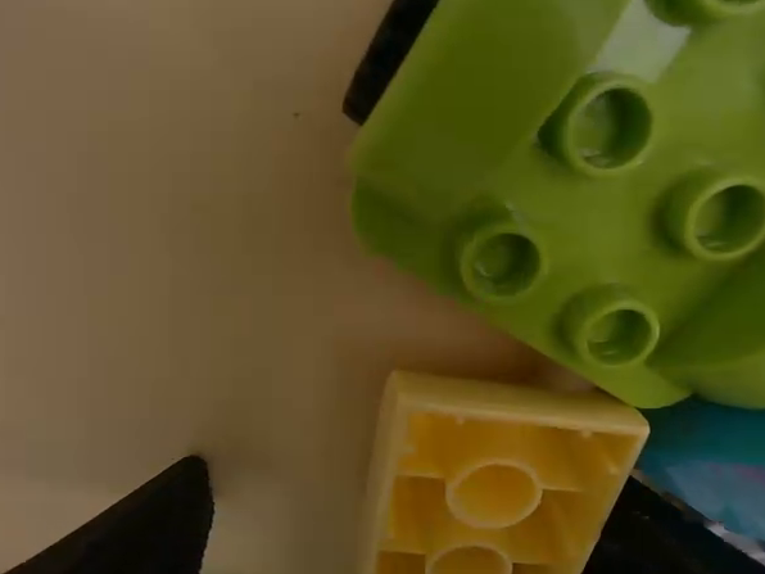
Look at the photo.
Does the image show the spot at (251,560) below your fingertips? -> Yes.
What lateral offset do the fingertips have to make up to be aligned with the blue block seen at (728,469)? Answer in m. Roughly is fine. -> 0.04 m to the right, approximately.
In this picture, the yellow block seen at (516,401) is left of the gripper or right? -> Right!
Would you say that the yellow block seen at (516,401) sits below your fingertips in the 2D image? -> No.
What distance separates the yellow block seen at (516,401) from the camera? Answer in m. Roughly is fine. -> Estimated at 0.06 m.
